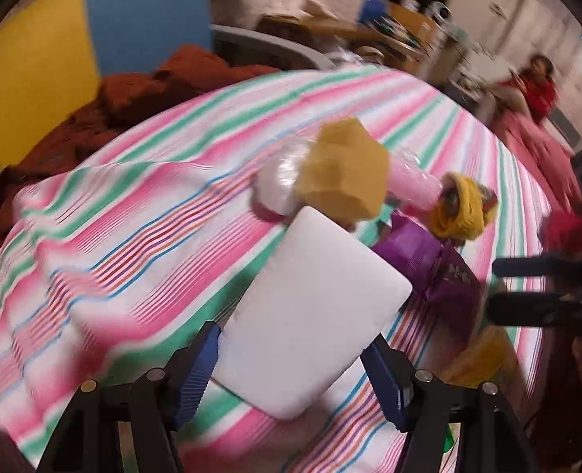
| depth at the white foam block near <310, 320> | 10 centimeters |
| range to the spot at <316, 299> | 10 centimeters |
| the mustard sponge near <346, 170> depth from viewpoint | 16 centimeters |
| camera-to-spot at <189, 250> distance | 16 centimeters |
